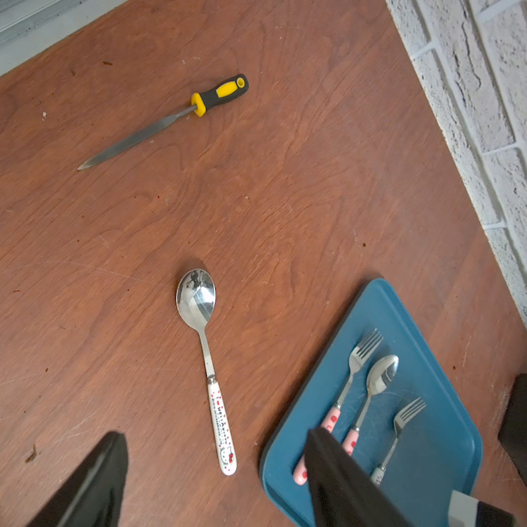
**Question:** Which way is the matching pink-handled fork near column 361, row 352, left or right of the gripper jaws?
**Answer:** The lateral correction needed for the matching pink-handled fork near column 361, row 352 is to the right.

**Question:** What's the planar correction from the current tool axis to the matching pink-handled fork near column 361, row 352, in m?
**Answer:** To line the gripper up with the matching pink-handled fork near column 361, row 352 in its own frame, it should move 0.174 m right and 0.160 m down.

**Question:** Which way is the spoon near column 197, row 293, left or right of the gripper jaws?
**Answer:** The lateral correction needed for the spoon near column 197, row 293 is to the left.

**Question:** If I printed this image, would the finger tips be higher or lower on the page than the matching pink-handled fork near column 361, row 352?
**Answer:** The finger tips are lower in the image.

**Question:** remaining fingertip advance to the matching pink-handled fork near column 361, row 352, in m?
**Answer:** Ignoring sideways offset, the matching pink-handled fork near column 361, row 352 is ahead of the fingertips along the approach axis by 0.217 m.

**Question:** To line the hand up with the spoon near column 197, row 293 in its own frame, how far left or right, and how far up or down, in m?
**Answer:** Aligning the claw with the spoon near column 197, row 293 in the tool frame takes 0.019 m left and 0.044 m down.

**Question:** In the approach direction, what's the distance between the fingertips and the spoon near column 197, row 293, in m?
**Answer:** Along the gripper's pointing direction, the spoon near column 197, row 293 lies ahead of the fingertips by 0.155 m.

